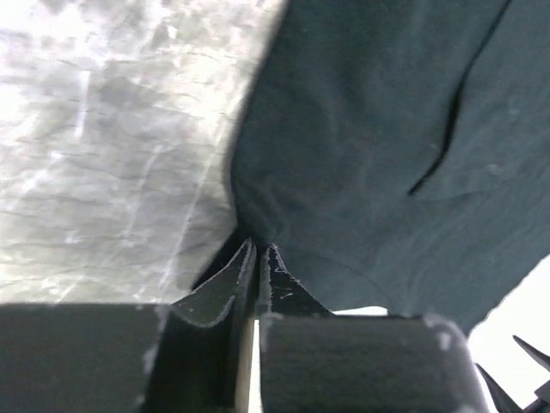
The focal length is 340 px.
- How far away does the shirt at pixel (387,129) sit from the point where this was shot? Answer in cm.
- 17.2cm
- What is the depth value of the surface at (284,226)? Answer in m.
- 0.174m
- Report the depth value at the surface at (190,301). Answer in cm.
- 8.0cm
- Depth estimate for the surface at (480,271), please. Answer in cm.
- 40.6cm
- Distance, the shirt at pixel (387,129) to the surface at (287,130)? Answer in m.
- 0.060m
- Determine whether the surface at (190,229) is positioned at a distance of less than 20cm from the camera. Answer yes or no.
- yes
